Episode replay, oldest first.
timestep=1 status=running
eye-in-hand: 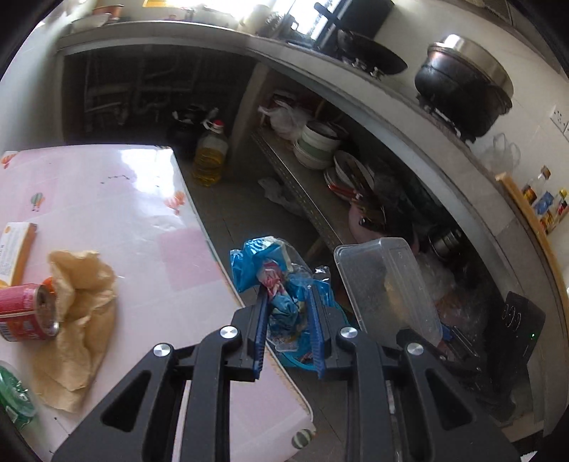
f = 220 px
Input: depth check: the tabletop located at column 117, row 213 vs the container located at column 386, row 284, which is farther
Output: The tabletop
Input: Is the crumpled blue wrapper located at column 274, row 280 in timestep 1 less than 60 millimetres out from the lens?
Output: No
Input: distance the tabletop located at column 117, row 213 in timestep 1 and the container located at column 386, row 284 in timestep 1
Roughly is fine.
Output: 383 millimetres
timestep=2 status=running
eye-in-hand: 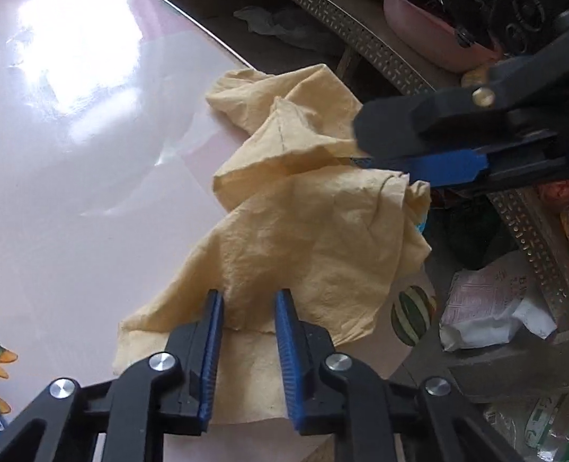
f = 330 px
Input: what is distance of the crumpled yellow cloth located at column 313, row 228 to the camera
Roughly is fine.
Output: 106 millimetres
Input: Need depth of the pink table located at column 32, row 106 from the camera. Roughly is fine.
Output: 144 millimetres
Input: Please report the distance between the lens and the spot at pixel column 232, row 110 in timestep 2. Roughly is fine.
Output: 160 millimetres
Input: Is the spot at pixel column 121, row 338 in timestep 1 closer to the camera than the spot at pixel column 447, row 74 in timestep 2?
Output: Yes
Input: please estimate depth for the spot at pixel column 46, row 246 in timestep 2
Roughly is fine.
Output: 117 millimetres
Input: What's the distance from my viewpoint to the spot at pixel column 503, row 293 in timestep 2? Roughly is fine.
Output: 604 millimetres
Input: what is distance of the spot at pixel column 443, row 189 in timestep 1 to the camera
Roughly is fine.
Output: 337 millimetres
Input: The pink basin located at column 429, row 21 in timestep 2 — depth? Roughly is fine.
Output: 428 millimetres
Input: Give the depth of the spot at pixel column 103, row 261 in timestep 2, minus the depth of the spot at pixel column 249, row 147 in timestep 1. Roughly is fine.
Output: -904 millimetres
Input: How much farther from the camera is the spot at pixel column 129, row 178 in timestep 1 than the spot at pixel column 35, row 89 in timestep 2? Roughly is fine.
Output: 172 millimetres
